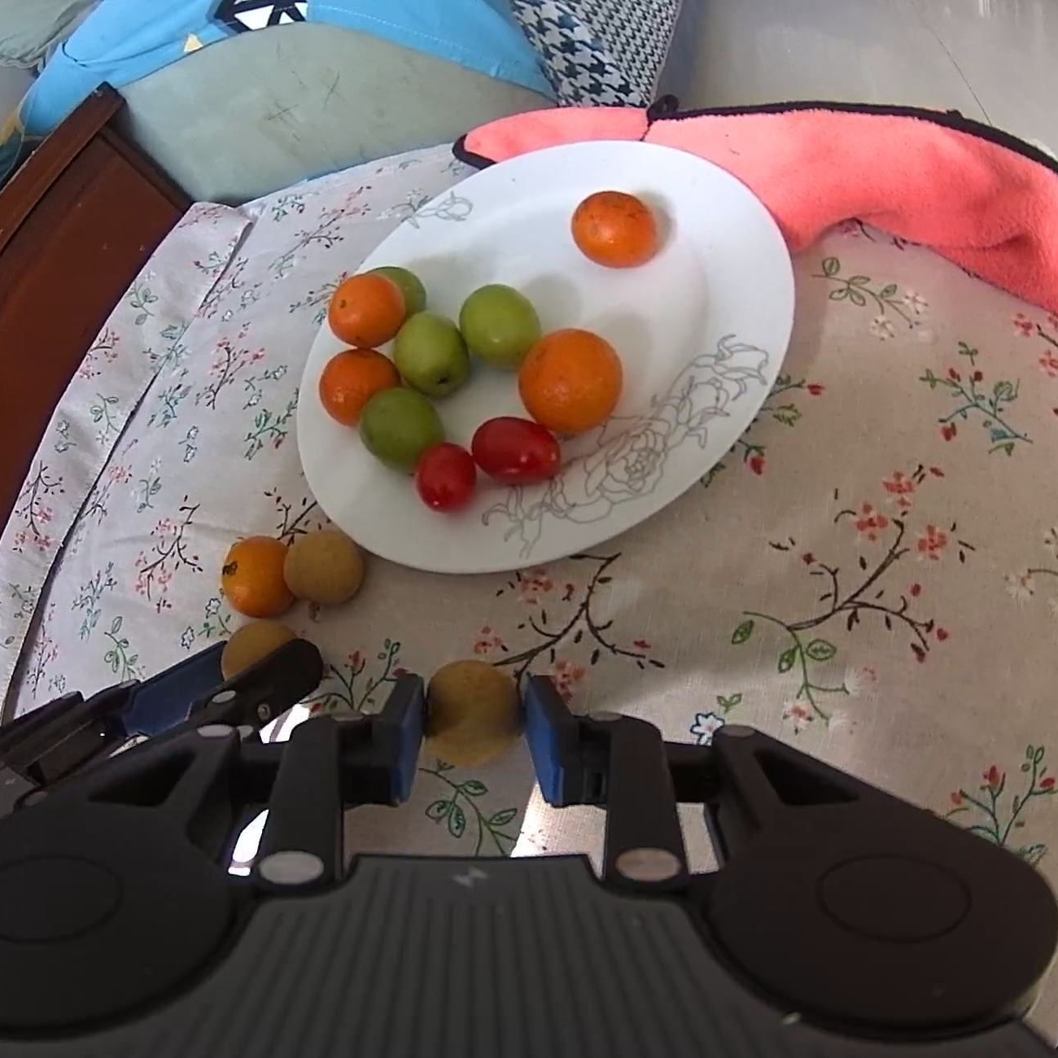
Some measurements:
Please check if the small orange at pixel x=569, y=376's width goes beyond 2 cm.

yes

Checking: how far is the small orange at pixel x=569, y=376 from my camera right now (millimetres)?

about 169 mm

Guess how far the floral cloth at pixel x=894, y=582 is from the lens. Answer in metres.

about 0.138 m

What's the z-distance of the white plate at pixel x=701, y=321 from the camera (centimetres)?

about 17.9 cm

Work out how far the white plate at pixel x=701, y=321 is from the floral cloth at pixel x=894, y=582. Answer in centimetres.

about 10.2 cm

